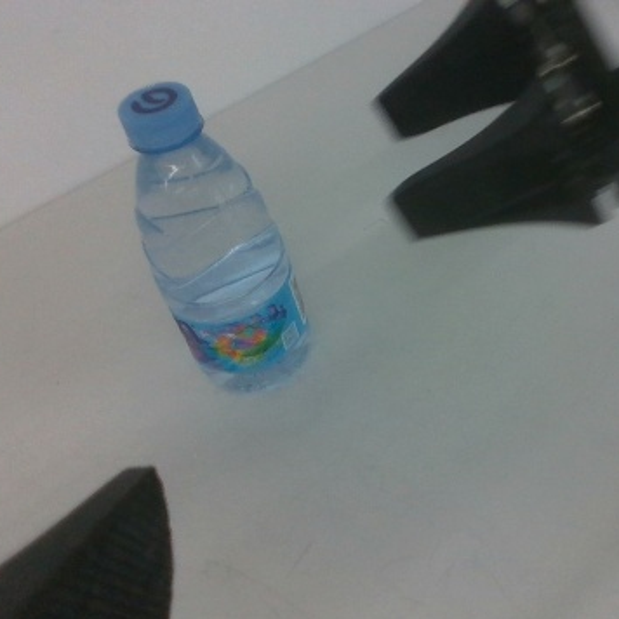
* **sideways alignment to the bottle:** 83 mm left
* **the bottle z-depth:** 358 mm
